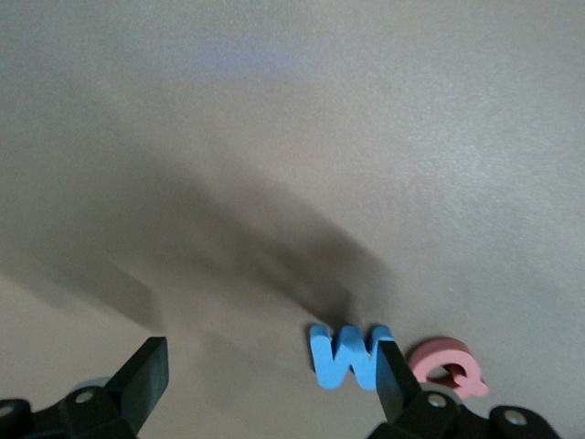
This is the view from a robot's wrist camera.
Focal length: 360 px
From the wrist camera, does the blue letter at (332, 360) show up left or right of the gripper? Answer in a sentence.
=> I'd say right.
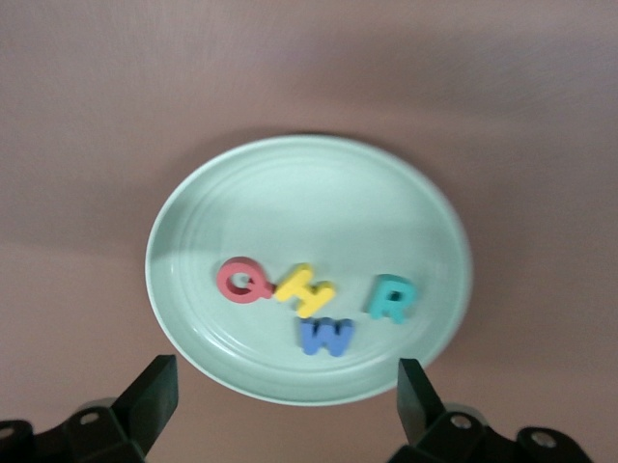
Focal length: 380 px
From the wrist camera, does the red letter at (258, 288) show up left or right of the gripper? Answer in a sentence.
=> I'd say left.
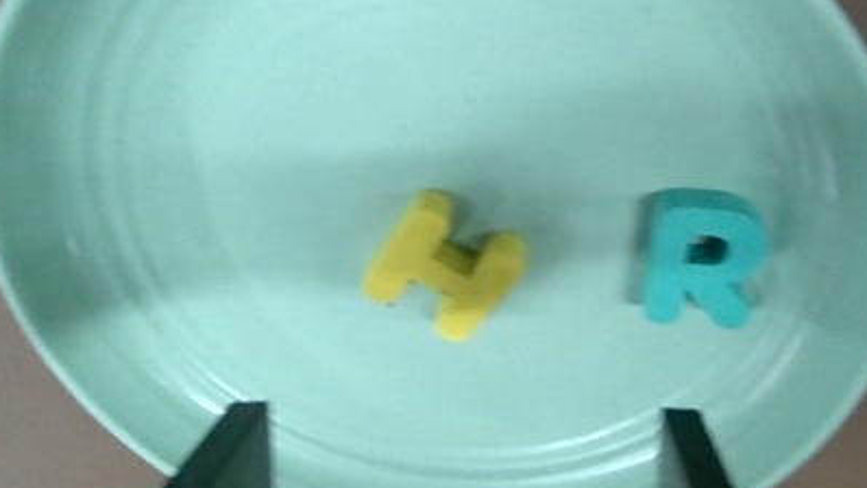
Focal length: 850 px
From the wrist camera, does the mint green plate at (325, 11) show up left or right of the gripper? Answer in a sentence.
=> I'd say left.
